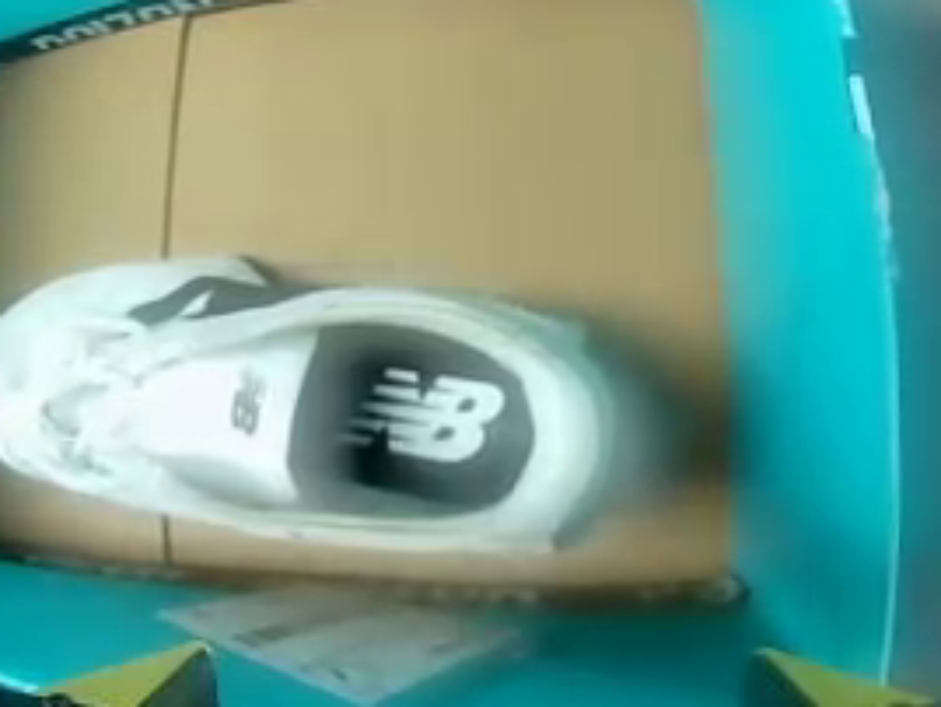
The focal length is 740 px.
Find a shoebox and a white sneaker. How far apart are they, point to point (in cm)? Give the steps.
Shoebox: pixel (449, 15), depth ≈ 30.6 cm
White sneaker: pixel (362, 418), depth ≈ 25.4 cm
Difference across the image ≈ 18.3 cm
Depth difference = 30.6 - 25.4 = 5.2 cm
Distance = √(difference across the image² + depth difference²) = √(18.3² + 5.2²) = 19.0 cm
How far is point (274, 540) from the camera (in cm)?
31.5
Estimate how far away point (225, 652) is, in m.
0.207
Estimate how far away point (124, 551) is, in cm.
32.5
